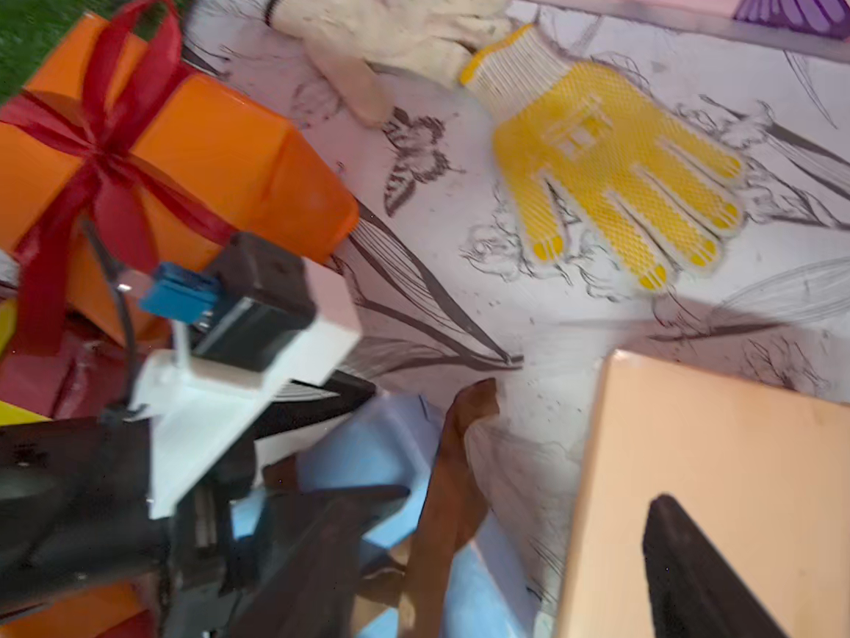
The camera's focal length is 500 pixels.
Tool tip moves 200 mm along its heading. Still short of the yellow-dotted glove at (588,137) afterwards? Answer yes or no. yes
Tool tip moves 170 mm along its heading. Still short of the white glove at (406,24) afterwards? Answer yes or no. yes
Which way to the white glove at (406,24) from the tool tip, left or right? left
How far do I shift left or right to line up with the yellow-dotted glove at (588,137)? Roughly is fine. right by 64 mm
Does the robot need to move its hand up or down, as its camera sees things, to point at the white glove at (406,24)? up
